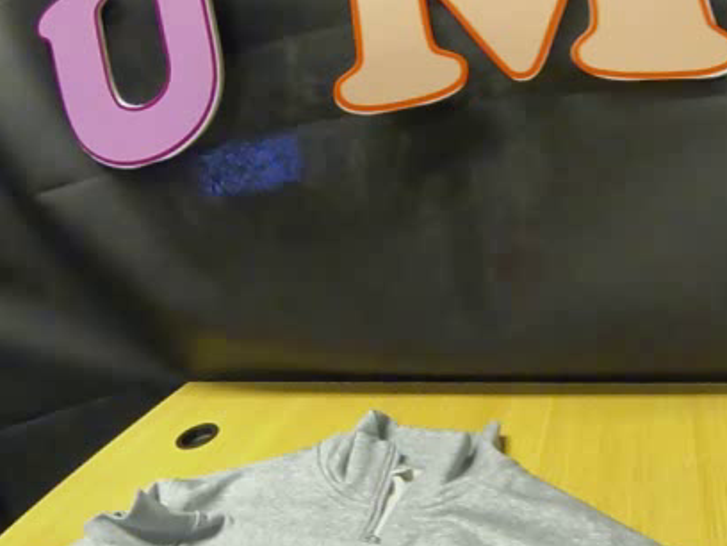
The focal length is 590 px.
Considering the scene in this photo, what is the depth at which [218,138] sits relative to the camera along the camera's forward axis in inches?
23.44

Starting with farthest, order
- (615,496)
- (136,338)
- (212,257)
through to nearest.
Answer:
(136,338) → (212,257) → (615,496)

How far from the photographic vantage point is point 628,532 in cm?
29.3

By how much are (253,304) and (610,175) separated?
41.3 cm

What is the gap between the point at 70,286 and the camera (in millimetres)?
704

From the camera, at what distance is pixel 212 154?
60.4 cm

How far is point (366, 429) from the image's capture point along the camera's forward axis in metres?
0.50

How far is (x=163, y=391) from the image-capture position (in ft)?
2.54

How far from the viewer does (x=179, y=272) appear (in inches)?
26.63

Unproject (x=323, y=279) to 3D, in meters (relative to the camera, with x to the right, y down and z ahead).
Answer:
(-0.043, 0.006, 0.615)

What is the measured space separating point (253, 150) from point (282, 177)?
0.05 metres

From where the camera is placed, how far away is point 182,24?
0.55m

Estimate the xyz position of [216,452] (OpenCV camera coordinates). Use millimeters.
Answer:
(-168, 209, 585)

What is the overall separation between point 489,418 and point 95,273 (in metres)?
0.54

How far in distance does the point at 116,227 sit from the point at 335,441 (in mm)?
410

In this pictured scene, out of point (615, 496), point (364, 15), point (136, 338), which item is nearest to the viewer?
point (615, 496)

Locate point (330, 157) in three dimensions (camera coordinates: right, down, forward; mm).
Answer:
(-37, -130, 563)

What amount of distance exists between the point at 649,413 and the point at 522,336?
0.501 ft

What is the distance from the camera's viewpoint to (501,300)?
1.793ft

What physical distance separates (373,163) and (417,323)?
0.19 meters

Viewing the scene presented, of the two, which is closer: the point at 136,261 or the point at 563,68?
the point at 563,68

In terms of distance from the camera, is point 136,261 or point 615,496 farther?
point 136,261
